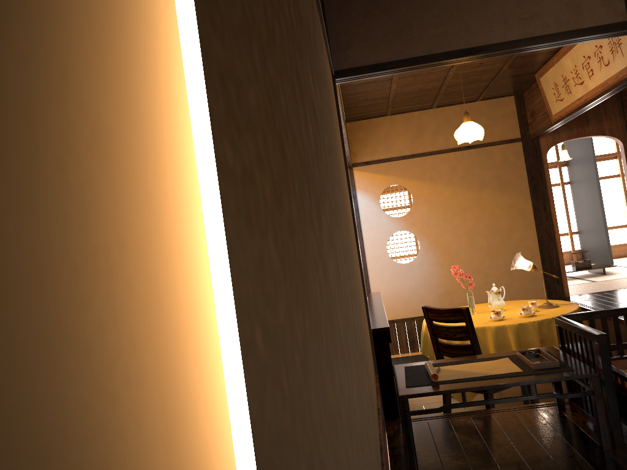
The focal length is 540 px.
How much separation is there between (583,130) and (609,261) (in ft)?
12.6

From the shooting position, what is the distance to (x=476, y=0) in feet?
10.1

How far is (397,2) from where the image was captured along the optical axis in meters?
3.14

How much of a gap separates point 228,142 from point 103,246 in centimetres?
8

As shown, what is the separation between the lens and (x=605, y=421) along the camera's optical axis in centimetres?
236

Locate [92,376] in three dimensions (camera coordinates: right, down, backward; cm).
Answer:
(-9, 7, -23)

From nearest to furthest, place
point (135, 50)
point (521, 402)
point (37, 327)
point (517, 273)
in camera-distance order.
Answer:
point (37, 327)
point (135, 50)
point (521, 402)
point (517, 273)

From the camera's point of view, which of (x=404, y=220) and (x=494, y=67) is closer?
(x=494, y=67)

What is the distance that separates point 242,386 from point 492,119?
5073 mm

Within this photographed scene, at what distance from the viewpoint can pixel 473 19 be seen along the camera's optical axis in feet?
10.1

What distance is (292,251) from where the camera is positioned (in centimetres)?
44

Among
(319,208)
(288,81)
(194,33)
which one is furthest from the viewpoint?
(194,33)

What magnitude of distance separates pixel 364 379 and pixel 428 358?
17.3ft

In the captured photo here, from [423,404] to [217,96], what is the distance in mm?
4899

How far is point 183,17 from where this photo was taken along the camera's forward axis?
3.33m

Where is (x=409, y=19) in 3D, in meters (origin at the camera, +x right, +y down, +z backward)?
(0.55, -1.15, -3.13)

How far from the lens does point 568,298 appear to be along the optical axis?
261 inches

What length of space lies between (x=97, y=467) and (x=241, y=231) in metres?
0.12

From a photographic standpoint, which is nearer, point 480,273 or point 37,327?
point 37,327

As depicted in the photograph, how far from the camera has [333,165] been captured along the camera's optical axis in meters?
1.49

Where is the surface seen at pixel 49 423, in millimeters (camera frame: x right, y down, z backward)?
(-95, 73, -194)

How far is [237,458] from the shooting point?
10.5 ft

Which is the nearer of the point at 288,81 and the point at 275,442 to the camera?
the point at 275,442
